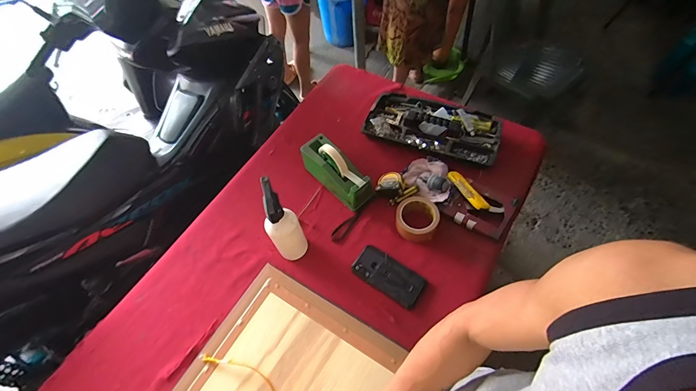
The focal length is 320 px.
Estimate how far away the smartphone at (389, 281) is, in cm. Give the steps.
Opposite edges: (358, 256), (419, 296)
Real span parallel to the image plane ≈ 16.9 cm
Span in the image = √((419 − 358)² + (296 − 256)²) = 73 px
Distance = focal length × real span / span in the image = 320 × 16.9 / 73 = 74.1 cm
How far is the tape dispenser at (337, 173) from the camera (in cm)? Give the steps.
Opposite edges: (305, 143), (367, 201)
Real span parallel to the image plane ≈ 21.8 cm
Span in the image = √((367 − 305)² + (201 − 143)²) = 85 px
Distance = focal length × real span / span in the image = 320 × 21.8 / 85 = 82.1 cm
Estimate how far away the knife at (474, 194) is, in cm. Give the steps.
Opposite edges: (447, 173), (499, 213)
Real span parallel to the image plane ≈ 16.0 cm
Span in the image = √((499 − 447)² + (213 − 173)²) = 66 px
Distance = focal length × real span / span in the image = 320 × 16.0 / 66 = 77.6 cm
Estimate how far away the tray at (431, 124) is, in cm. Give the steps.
Opposite edges: (369, 111), (499, 144)
Real span parallel to the image plane ≈ 37.5 cm
Span in the image = √((499 − 369)² + (144 − 111)²) = 134 px
Distance = focal length × real span / span in the image = 320 × 37.5 / 134 = 89.6 cm
